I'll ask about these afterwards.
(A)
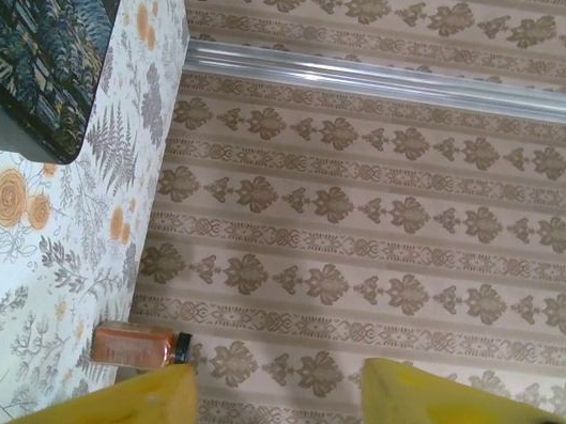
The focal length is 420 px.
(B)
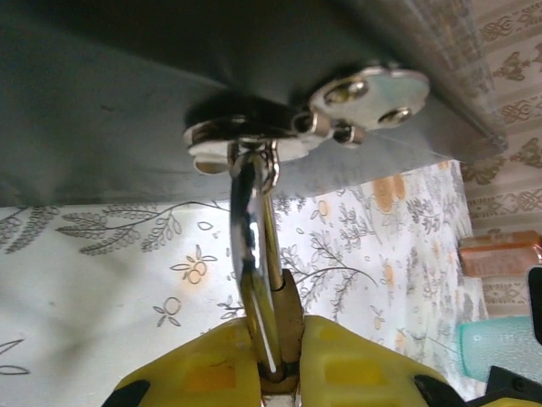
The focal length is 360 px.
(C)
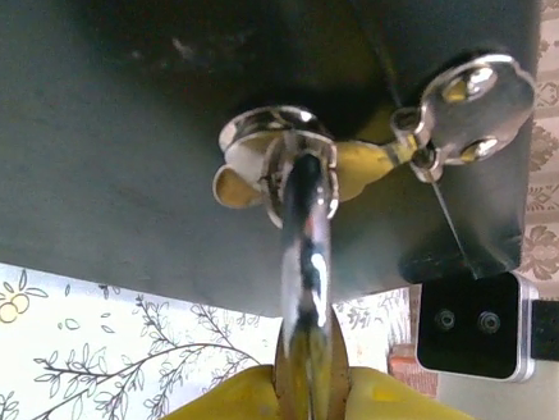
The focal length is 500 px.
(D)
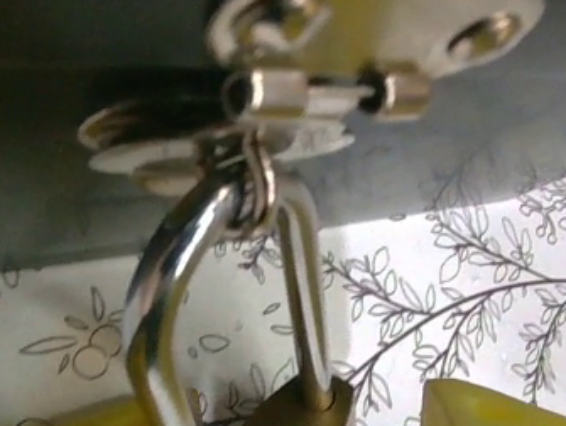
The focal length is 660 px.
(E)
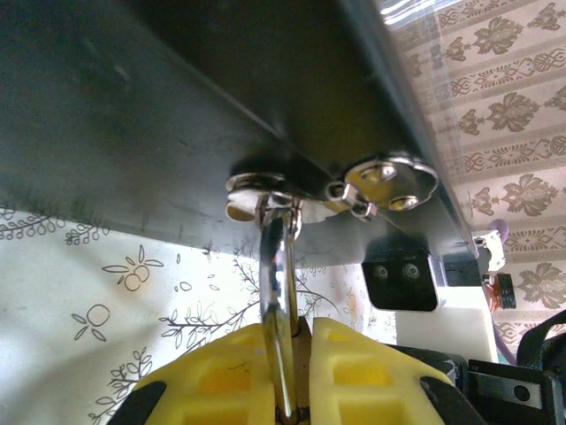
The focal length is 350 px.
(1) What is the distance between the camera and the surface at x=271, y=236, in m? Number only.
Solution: 0.065
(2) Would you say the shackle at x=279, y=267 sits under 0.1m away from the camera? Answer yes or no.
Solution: Yes.
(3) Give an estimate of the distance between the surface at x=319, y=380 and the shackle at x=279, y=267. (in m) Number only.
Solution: 0.022
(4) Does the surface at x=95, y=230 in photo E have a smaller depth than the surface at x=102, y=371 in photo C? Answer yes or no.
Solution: Yes.
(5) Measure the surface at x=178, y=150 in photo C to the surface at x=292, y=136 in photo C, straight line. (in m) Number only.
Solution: 0.020
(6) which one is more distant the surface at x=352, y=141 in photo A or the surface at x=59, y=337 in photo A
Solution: surface at x=352, y=141 in photo A
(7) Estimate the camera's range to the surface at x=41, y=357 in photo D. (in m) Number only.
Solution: 0.097
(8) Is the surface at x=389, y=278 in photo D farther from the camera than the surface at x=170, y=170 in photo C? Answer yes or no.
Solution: Yes.
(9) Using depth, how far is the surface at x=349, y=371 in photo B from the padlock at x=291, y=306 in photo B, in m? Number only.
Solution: 0.020
